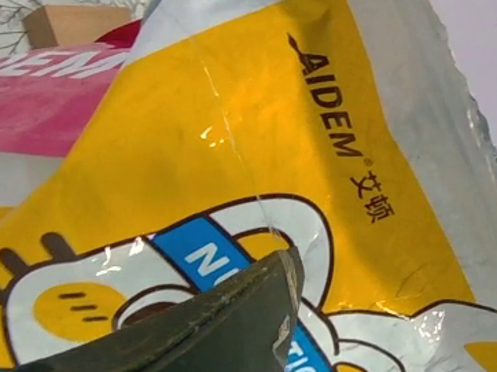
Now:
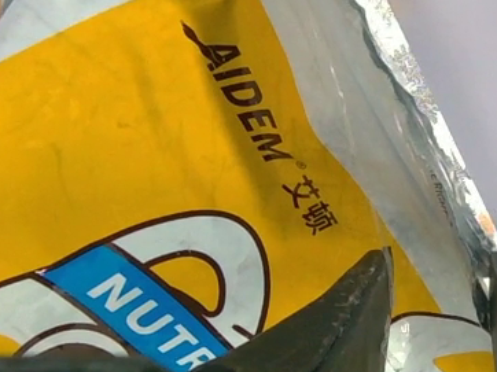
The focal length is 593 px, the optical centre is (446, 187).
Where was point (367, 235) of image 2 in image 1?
[417, 225]
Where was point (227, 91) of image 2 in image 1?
[314, 93]
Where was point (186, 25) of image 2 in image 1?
[290, 36]
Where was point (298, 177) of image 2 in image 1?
[364, 172]
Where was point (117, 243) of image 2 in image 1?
[213, 216]
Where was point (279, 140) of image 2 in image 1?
[352, 139]
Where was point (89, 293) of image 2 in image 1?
[187, 258]
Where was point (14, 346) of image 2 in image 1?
[120, 300]
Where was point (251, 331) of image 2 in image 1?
[317, 303]
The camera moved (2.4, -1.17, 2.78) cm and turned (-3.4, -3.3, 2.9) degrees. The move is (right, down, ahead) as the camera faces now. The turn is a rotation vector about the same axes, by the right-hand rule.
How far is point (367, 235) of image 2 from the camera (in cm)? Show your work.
Same point in image 1: (417, 225)
Lens distortion: small
Corrected for the turn = (417, 225) rotated by (3.4, 3.3, -2.9) degrees = (452, 190)
Shift in x = 452 - 367 = 85 px
Pixels from centre = 452 - 446 = 6 px
Depth = (focal length × move right - pixels from centre × move ahead) / shift = (593 × 2.4 - 6 × 2.78) / 85 = (1423.2 - 16.68) / 85 = 1406.52 / 85 = 16.5 cm
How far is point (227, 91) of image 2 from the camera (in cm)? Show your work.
Same point in image 1: (314, 93)
Lens distortion: small
Corrected for the turn = (314, 93) rotated by (3.4, 3.3, -2.9) degrees = (343, 64)
Shift in x = 343 - 227 = 116 px
Pixels from centre = 343 - 446 = -103 px
Depth = (focal length × move right - pixels from centre × move ahead) / shift = (593 × 2.4 - (-103) × 2.78) / 116 = (1423.2 - (-286.34)) / 116 = 1709.54 / 116 = 14.7 cm
